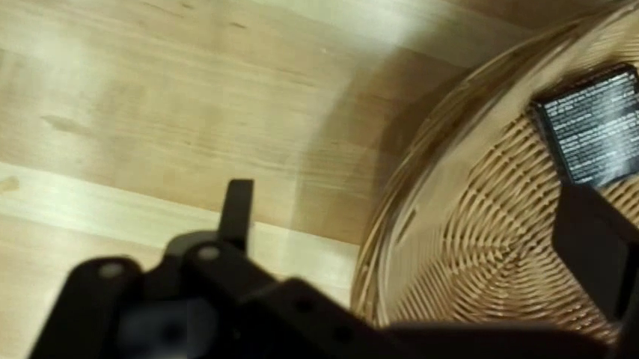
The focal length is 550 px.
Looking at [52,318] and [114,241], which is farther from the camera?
[114,241]

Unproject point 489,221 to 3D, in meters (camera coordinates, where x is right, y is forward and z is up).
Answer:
(0.084, 0.273, -0.021)

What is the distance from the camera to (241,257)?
116mm

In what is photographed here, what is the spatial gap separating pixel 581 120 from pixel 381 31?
100 millimetres

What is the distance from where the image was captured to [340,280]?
0.993 ft

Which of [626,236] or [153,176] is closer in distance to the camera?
[626,236]

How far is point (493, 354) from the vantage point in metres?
0.09

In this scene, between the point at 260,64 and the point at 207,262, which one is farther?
the point at 260,64

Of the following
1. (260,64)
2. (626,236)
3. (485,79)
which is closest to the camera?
(626,236)

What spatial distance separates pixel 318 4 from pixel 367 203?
0.343 ft

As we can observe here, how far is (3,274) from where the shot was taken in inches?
10.78

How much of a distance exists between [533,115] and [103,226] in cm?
21.3

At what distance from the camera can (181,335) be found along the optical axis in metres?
0.12

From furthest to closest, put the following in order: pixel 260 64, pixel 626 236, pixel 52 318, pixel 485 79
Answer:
pixel 260 64 > pixel 485 79 > pixel 626 236 > pixel 52 318

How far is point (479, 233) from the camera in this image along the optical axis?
0.897ft

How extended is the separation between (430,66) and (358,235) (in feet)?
0.31

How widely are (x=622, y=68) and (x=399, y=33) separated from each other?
0.325 ft

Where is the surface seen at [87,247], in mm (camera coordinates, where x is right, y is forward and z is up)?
(-116, 275, -34)

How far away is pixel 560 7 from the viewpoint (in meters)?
0.27

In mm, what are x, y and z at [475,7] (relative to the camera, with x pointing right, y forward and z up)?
(75, 261, 83)

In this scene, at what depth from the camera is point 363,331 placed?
0.288ft

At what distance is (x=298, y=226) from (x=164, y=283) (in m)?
0.17

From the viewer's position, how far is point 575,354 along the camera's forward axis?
0.09m
